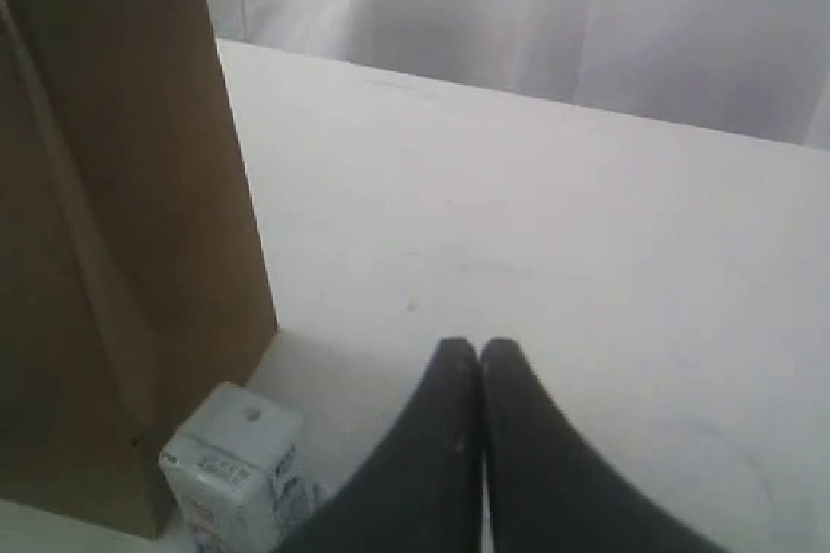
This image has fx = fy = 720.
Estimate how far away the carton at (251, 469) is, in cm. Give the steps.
Physical size ≈ 5.2 cm
Opposite edges: (176, 499), (298, 451)
Apparent size = √((298 − 176)² + (499 − 451)²) = 131 px
Depth = focal length × physical size ÷ apparent size = 720 × 5.2 ÷ 131 = 28.6 cm
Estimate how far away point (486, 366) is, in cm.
10.4
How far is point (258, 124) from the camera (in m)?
0.653
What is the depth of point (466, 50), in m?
0.806
